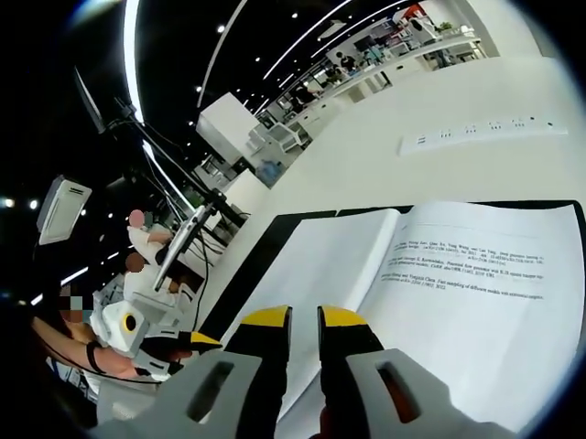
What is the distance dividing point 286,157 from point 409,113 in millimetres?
3300

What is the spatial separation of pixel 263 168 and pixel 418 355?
4.057m

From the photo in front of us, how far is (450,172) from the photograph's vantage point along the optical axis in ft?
0.530

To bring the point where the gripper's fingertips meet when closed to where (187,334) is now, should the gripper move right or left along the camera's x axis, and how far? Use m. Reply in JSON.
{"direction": "left", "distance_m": 0.176}

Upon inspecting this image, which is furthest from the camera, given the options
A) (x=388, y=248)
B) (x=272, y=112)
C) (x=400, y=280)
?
(x=272, y=112)

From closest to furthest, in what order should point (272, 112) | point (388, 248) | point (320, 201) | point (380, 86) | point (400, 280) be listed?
point (400, 280)
point (388, 248)
point (320, 201)
point (380, 86)
point (272, 112)

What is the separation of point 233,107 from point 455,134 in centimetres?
493.5

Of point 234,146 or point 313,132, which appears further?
point 234,146

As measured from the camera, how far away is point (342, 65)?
3.681m

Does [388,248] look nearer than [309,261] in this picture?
Yes

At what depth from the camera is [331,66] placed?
3835 millimetres

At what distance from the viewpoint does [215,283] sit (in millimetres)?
409

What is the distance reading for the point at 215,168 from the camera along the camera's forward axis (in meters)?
4.496

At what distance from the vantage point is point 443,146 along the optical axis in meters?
0.192

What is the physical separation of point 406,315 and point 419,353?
0.029 meters

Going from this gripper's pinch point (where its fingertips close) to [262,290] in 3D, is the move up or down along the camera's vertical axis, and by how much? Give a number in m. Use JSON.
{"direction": "down", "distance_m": 0.033}

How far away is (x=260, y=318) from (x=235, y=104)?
5092 mm

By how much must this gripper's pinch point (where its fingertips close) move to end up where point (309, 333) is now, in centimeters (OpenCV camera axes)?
(0.4, 3.6, 2.7)

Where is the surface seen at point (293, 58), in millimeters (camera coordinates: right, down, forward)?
(-197, -4617, 3909)

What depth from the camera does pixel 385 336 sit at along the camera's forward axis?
0.335ft

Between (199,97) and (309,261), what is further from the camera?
(199,97)

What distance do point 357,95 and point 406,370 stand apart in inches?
121.91

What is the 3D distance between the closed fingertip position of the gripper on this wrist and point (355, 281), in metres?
0.055

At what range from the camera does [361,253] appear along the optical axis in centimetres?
17.5

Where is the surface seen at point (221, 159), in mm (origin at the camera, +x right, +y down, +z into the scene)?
(-2017, -1633, 4437)

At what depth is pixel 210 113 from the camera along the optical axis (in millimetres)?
3624

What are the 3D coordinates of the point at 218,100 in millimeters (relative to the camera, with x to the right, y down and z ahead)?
(-2004, -3020, 3705)
